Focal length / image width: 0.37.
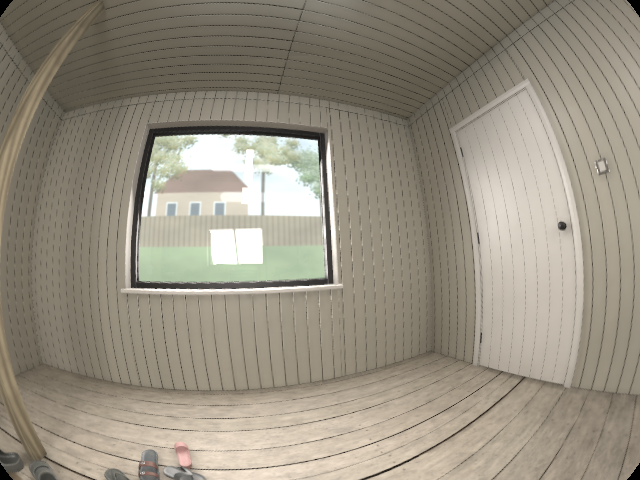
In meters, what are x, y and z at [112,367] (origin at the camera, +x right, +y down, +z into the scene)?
(-1.621, 0.996, 1.127)

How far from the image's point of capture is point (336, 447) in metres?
0.828

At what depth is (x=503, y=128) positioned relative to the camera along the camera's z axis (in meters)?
1.216

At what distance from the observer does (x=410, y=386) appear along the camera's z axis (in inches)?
54.15

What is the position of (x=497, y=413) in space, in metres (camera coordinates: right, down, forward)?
(0.980, 0.958, 0.775)

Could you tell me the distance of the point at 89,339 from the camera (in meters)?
1.092

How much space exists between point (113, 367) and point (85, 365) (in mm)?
331

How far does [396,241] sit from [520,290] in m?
1.140

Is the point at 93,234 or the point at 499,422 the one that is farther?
the point at 93,234

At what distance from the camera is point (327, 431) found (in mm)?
971

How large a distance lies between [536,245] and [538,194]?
331 millimetres

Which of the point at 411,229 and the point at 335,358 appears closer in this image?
the point at 335,358

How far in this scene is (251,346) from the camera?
1.524m

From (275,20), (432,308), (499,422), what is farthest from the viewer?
(432,308)

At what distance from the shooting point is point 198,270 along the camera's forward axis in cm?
303.8

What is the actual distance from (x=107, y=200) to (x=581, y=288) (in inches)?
129.30

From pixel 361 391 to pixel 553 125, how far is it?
87.78 inches

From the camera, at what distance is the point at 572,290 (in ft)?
2.575

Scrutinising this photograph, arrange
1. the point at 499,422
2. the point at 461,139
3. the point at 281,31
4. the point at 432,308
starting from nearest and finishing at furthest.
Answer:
the point at 499,422 < the point at 281,31 < the point at 461,139 < the point at 432,308

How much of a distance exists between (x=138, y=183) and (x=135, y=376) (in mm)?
1533

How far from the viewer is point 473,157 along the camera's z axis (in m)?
1.544

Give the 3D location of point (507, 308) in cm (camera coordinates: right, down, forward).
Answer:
(134.4, 49.1, 125.8)
